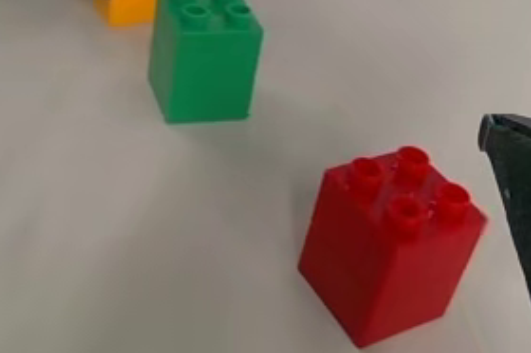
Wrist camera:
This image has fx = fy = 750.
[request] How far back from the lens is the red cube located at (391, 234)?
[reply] It's roughly 18.4 centimeters from the lens.
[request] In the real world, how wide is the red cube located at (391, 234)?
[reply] 4.9 centimeters wide.
